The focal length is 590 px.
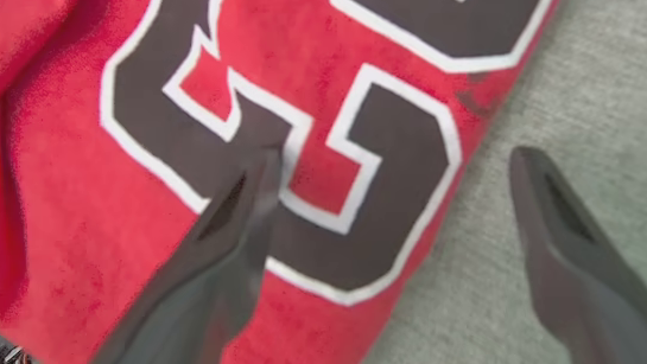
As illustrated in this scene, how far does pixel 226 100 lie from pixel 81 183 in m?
0.046

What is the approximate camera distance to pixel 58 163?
0.141 m

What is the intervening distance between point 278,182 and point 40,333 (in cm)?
8.3

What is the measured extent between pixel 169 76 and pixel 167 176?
0.069 feet

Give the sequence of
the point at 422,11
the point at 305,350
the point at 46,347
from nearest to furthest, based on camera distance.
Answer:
1. the point at 422,11
2. the point at 305,350
3. the point at 46,347

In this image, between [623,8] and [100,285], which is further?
[100,285]

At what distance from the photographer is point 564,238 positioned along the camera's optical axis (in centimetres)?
8.1

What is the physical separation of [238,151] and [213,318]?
0.044m

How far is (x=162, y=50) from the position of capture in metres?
0.126

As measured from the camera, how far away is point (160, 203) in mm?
127

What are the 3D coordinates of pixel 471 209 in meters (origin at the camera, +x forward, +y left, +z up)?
(0.125, -0.032, -0.006)

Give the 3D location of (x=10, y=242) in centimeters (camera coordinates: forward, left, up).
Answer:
(15.1, 7.6, -1.4)

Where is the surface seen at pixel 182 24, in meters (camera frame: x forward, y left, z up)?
(0.122, 0.030, 0.033)

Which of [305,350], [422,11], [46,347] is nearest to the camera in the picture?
[422,11]

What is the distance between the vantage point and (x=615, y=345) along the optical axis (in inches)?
2.68

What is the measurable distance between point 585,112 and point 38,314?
0.133 meters

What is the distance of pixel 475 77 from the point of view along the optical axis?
0.333 feet

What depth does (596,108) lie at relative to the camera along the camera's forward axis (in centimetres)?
10.8

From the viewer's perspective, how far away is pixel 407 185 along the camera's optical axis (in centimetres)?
10.8

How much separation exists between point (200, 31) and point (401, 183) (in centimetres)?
5.2

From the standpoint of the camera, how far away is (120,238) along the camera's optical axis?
136mm

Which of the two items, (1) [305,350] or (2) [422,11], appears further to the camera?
(1) [305,350]

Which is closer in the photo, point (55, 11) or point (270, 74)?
point (270, 74)
